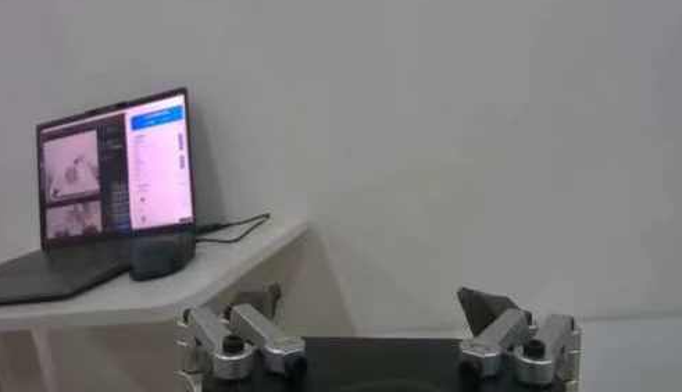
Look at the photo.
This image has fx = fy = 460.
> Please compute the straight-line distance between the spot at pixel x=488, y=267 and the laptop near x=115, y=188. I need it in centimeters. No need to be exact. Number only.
66
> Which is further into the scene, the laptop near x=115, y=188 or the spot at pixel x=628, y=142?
laptop near x=115, y=188
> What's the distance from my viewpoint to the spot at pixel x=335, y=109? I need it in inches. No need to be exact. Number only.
29
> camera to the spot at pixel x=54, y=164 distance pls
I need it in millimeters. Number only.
901
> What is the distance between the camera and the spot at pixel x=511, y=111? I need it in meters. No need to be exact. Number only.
0.64
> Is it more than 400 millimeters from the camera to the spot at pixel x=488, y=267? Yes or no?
Yes.
